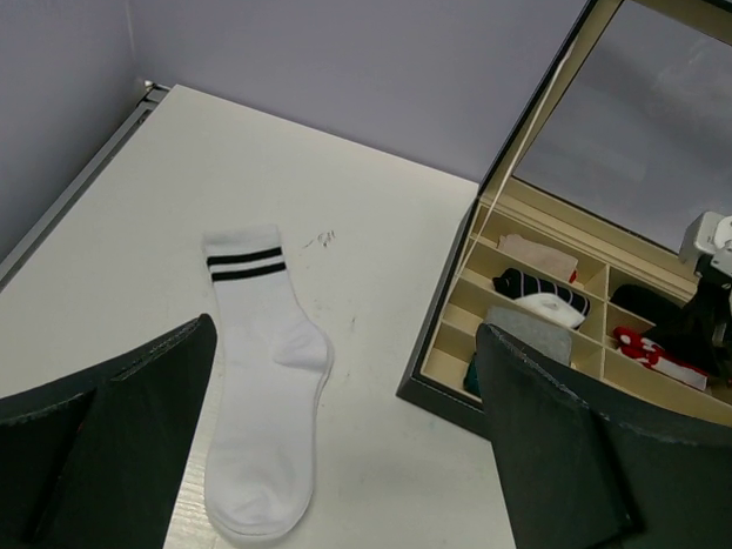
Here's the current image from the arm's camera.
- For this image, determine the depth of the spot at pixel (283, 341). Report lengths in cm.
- The distance between the lens and the spot at pixel (283, 341) is 41.4 cm.
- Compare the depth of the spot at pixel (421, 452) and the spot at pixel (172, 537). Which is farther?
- Checking the spot at pixel (421, 452) against the spot at pixel (172, 537), the farther from the camera turns out to be the spot at pixel (421, 452).
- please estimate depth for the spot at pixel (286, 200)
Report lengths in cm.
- The spot at pixel (286, 200) has a depth from the camera of 52.0 cm.
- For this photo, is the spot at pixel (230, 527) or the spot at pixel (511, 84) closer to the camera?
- Of the spot at pixel (230, 527) and the spot at pixel (511, 84), the camera is closer to the spot at pixel (230, 527).
